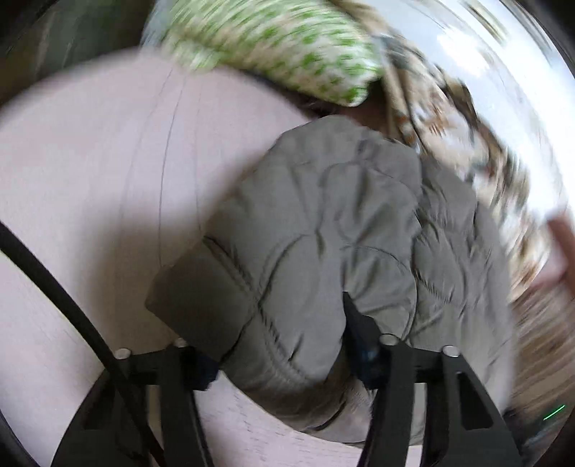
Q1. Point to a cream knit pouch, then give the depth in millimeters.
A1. I can't find the cream knit pouch in this picture.

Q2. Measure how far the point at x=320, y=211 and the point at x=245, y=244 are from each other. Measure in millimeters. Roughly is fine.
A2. 52 millimeters

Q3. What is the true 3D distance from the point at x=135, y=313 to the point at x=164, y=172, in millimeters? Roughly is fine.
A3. 134 millimeters

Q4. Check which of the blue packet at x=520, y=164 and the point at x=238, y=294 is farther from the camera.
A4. There isn't a blue packet in this view.

